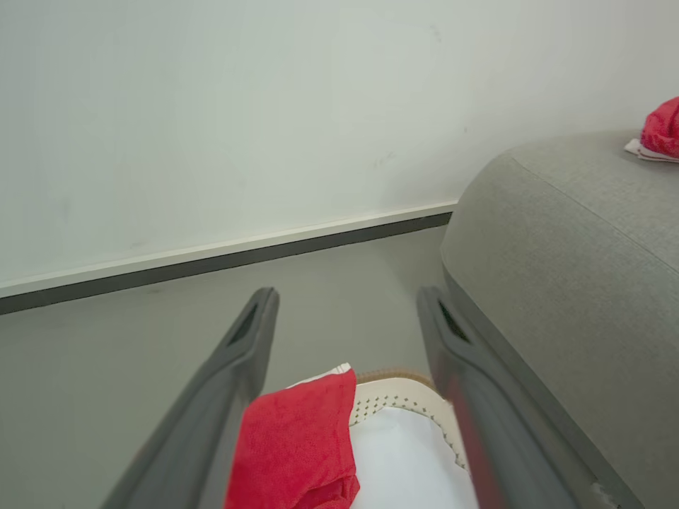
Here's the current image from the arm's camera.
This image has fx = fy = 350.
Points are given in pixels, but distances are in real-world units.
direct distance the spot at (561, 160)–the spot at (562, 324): 23 centimetres
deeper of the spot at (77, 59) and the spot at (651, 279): the spot at (77, 59)
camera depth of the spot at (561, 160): 48 centimetres
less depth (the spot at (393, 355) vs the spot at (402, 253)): the spot at (393, 355)
